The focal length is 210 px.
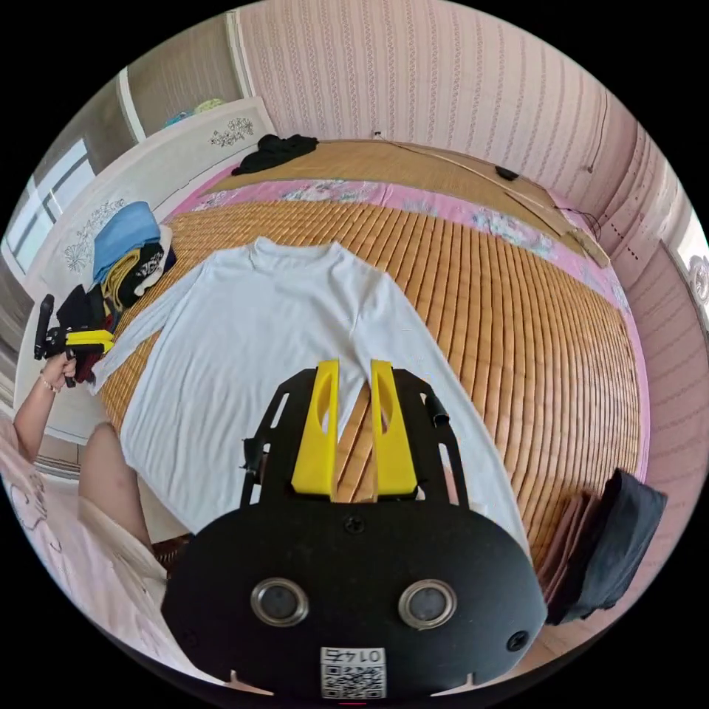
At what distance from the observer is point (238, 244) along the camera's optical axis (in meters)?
0.385

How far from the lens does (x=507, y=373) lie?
24.7 cm

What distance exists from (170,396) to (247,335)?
170 mm

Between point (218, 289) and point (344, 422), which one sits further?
point (218, 289)

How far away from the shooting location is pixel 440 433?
0.243 ft

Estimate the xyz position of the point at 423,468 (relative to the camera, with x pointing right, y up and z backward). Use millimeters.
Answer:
(22, -35, -62)

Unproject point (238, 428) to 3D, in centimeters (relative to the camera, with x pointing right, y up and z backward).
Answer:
(-15.1, -8.3, -23.4)

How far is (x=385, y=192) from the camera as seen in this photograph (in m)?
0.443

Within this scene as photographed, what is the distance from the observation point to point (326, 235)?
0.364 m

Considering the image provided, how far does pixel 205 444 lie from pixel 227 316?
0.203 m

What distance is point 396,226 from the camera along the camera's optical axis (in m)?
0.374

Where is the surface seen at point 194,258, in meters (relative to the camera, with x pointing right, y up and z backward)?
(-0.409, 0.267, -0.387)

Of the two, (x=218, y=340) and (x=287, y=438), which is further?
(x=218, y=340)

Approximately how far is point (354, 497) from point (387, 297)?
25.9cm

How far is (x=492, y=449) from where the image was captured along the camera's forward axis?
208 millimetres

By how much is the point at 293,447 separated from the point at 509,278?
446 mm

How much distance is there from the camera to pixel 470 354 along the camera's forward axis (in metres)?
0.261

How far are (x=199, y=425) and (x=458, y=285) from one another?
1.495 feet

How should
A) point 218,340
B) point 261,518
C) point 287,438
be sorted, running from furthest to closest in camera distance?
point 218,340 > point 287,438 > point 261,518

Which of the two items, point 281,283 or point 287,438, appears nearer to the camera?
point 287,438

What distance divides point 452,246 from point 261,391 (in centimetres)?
42.2

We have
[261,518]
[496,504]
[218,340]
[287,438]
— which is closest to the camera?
[261,518]

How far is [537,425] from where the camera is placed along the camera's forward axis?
0.708ft
